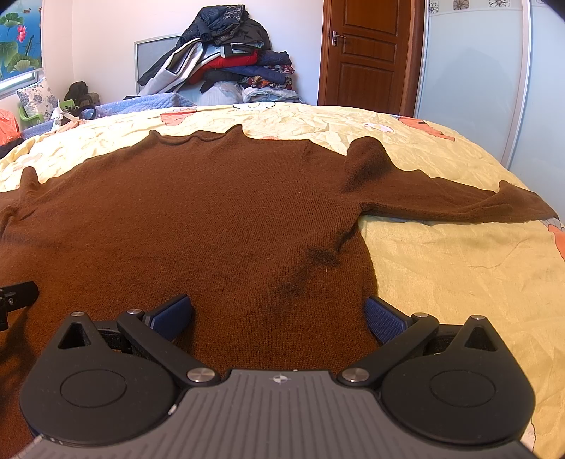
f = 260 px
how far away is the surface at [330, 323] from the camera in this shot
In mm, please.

144 millimetres

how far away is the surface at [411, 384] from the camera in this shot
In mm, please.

50 millimetres

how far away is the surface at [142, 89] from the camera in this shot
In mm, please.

1873 millimetres

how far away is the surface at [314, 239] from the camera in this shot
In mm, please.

194 millimetres

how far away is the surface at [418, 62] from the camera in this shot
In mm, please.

1082 millimetres

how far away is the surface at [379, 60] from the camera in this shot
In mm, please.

2020 millimetres

